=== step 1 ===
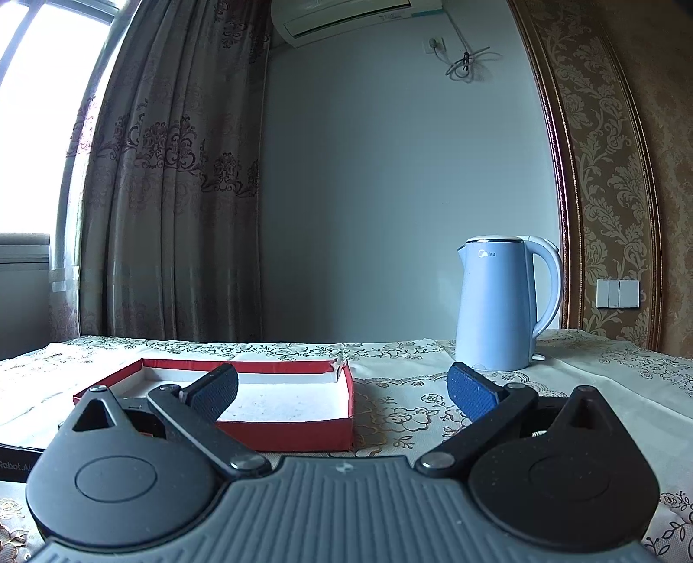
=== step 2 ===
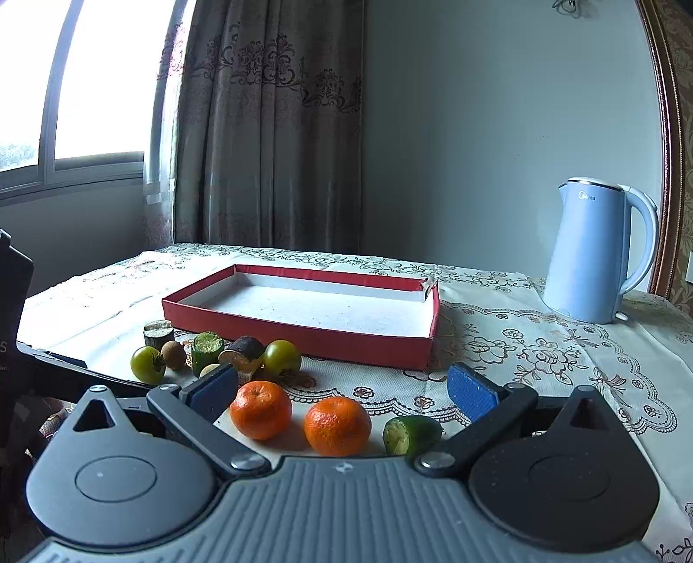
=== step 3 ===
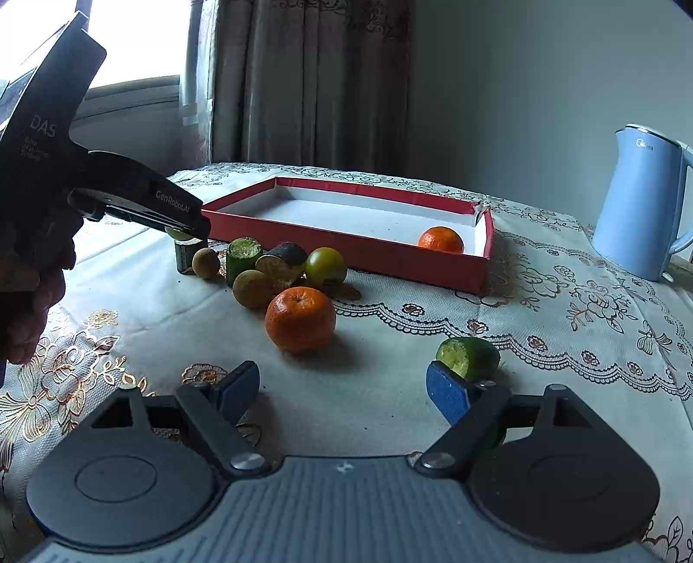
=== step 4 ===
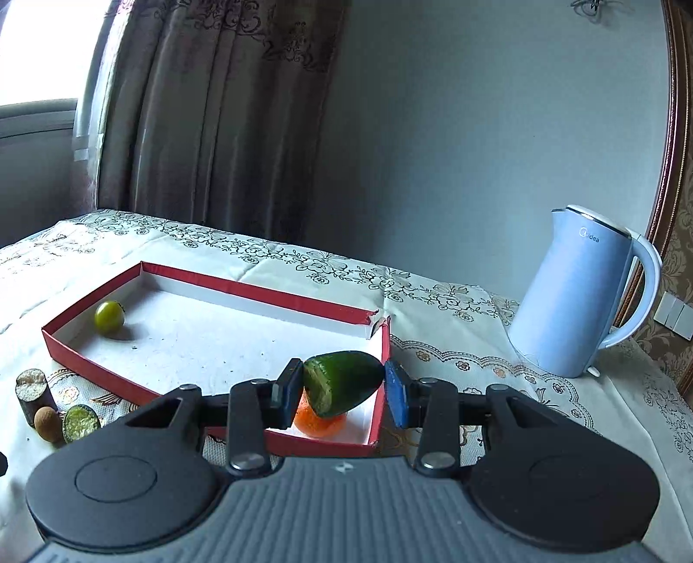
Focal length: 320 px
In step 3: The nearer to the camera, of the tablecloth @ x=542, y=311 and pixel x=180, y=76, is the tablecloth @ x=542, y=311.
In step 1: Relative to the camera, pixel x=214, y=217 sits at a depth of one thousand two hundred thirty-one millimetres.
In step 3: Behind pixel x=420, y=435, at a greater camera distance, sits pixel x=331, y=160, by nine hundred sixteen millimetres.
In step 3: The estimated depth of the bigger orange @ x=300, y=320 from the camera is one hundred eighty-seven millimetres.
